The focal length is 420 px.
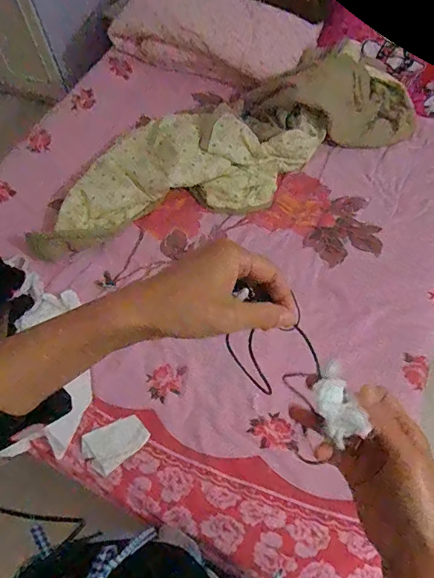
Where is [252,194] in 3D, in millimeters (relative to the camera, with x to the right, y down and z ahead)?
(113, -302, 1335)

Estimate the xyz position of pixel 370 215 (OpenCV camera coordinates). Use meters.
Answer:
(0.484, -0.233, 1.321)

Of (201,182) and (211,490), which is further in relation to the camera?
(201,182)

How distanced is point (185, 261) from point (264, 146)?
114.1cm

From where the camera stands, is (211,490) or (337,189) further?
(337,189)

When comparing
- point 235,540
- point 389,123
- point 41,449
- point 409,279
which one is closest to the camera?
point 235,540

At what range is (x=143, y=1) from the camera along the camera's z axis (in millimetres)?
1612

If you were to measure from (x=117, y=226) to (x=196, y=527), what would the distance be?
855 millimetres

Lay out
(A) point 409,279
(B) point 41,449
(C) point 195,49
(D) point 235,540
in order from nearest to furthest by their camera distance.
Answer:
(D) point 235,540 → (B) point 41,449 → (A) point 409,279 → (C) point 195,49

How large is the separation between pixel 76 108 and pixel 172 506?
1.452 m

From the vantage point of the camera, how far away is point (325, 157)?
1.435 meters

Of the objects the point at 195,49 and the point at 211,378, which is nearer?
the point at 211,378

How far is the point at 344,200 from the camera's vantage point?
1.353 meters

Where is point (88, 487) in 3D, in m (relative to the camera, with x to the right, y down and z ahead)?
(-0.289, 0.446, 0.939)

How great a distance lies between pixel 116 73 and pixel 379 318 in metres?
1.380

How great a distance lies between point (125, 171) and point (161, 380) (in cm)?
68.2

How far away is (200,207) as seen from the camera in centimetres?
132.8

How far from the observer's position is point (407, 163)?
4.667ft

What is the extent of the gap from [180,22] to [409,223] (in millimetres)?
1121

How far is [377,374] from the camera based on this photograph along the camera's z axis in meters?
1.032

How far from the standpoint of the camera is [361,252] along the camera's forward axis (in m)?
1.236

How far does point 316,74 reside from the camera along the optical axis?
1449 millimetres

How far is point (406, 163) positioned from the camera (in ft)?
4.666
